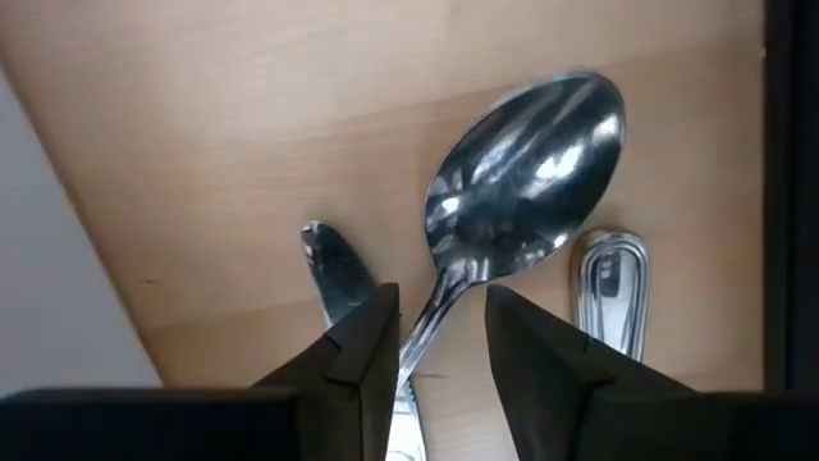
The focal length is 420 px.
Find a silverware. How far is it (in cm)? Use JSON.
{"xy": [612, 282], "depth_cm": 11.5}
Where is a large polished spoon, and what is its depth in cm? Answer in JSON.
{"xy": [521, 178], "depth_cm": 10.6}
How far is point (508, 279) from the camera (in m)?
0.119
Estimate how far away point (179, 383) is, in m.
0.130
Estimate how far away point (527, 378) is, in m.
0.082
